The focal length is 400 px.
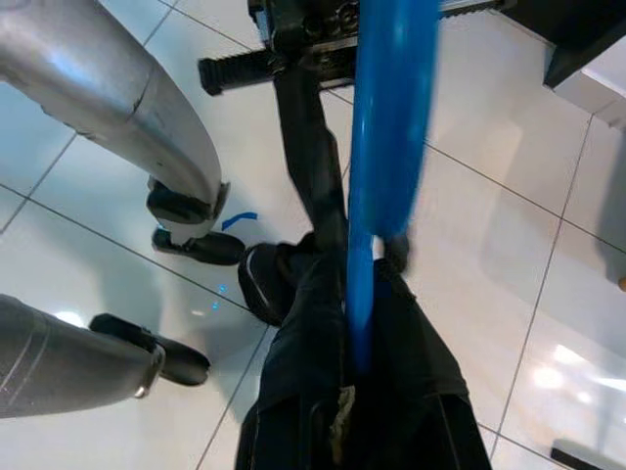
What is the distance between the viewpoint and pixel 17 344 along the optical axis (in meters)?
0.281

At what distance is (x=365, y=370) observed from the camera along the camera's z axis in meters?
0.069

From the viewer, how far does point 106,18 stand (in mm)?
289

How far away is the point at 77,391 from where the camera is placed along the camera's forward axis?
1.133ft

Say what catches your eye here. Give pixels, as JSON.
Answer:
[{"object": "garment", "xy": [363, 392]}, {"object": "blue bar", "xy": [383, 148]}]

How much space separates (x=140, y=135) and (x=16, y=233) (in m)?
0.568

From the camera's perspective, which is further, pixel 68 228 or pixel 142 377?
pixel 68 228

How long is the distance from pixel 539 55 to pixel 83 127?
3.676 feet

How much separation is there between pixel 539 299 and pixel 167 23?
1.050m

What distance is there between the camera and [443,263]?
0.862 m

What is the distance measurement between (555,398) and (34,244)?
1077mm

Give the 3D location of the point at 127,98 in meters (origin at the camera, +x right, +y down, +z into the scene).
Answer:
(-0.145, -0.100, 0.306)

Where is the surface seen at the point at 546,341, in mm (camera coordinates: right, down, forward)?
(504, 247, 846)

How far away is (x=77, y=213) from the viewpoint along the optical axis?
75.4 centimetres

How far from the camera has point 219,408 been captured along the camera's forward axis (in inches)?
27.97

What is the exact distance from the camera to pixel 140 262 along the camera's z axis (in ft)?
2.470

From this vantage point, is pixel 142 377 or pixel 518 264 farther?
pixel 518 264

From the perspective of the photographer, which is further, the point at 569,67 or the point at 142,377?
the point at 569,67
